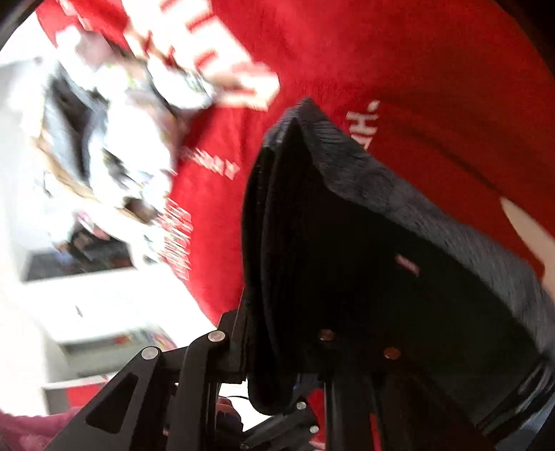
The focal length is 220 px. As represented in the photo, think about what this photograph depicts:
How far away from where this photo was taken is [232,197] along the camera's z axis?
31.0 centimetres

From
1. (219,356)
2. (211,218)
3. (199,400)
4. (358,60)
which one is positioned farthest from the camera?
(211,218)

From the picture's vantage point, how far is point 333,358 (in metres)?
0.064

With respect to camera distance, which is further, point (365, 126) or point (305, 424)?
point (365, 126)

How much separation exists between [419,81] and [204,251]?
0.379 m

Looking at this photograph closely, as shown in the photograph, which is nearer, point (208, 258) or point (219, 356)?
point (219, 356)

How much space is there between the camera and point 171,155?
1.154 feet

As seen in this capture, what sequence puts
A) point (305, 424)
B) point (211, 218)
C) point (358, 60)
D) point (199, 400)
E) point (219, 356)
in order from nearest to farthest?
point (199, 400)
point (219, 356)
point (305, 424)
point (358, 60)
point (211, 218)

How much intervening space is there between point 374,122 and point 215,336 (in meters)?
0.211

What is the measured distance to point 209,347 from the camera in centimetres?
6.4

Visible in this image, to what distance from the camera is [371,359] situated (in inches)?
2.37

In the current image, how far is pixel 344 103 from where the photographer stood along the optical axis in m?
0.195

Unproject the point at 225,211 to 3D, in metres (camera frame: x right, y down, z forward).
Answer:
(-0.076, -0.020, 0.320)

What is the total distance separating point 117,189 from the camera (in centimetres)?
36.7

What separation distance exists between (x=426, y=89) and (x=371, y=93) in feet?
0.188

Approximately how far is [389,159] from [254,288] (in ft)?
0.559

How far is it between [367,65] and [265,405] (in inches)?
10.43

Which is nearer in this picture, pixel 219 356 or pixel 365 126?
pixel 219 356

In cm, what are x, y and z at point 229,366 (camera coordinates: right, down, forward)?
(-1.5, 4.6, 6.0)

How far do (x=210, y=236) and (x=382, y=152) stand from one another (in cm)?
27.8

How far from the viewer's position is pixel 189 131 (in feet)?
1.172

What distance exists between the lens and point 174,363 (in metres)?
0.060

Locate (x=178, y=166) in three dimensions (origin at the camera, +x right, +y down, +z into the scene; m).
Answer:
(-0.187, -0.115, 0.378)
